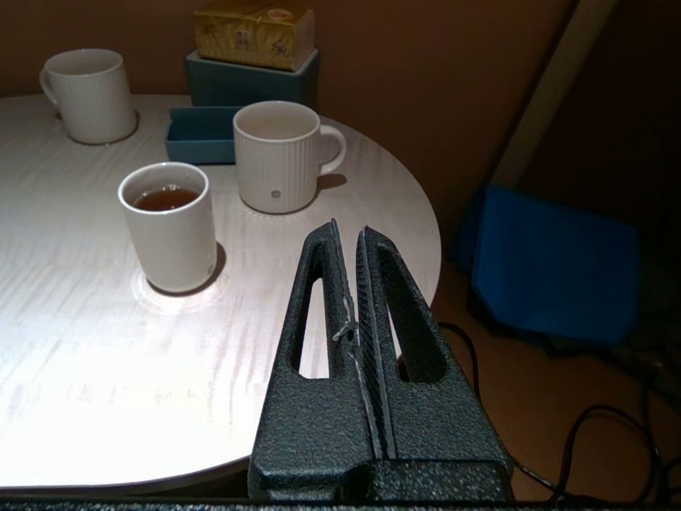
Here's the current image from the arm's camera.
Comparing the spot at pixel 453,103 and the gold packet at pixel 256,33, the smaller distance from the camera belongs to the gold packet at pixel 256,33.
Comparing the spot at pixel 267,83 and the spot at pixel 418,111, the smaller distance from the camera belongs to the spot at pixel 267,83.
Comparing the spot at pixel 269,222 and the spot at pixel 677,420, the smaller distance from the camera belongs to the spot at pixel 269,222.
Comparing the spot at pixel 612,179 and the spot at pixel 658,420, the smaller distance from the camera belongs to the spot at pixel 658,420.
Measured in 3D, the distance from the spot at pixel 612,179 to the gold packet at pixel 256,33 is 0.666 meters.
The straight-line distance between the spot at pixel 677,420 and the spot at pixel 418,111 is 0.640 meters.
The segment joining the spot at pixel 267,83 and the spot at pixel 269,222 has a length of 0.220 meters.
